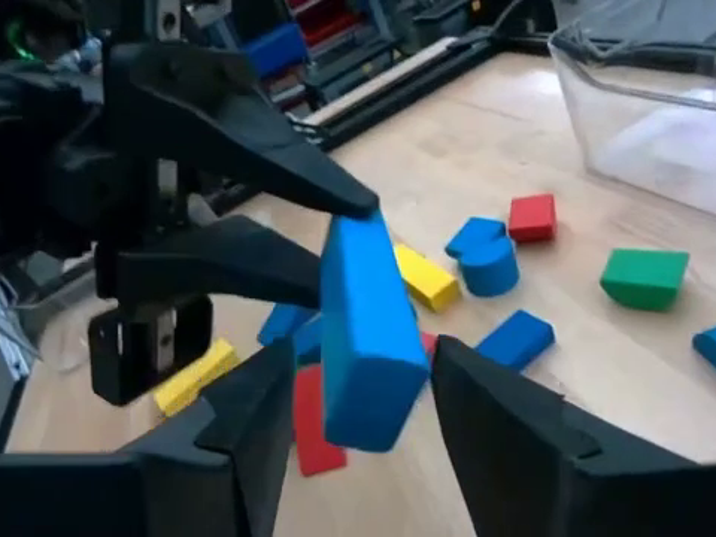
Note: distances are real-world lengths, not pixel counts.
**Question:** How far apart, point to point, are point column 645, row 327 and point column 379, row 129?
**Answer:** 452 millimetres

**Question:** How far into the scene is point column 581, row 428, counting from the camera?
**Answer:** 68 millimetres

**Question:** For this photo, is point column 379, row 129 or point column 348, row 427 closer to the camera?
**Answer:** point column 348, row 427

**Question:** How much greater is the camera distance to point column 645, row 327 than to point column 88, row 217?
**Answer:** 135 millimetres

